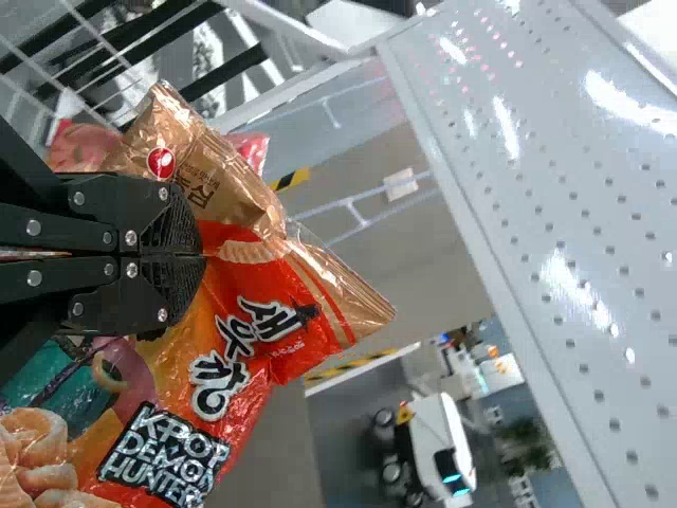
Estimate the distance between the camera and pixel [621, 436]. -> The depth is 22.0 centimetres.
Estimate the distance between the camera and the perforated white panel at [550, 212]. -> The depth is 29.6 centimetres.
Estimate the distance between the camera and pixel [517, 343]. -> The depth is 26.4 centimetres.
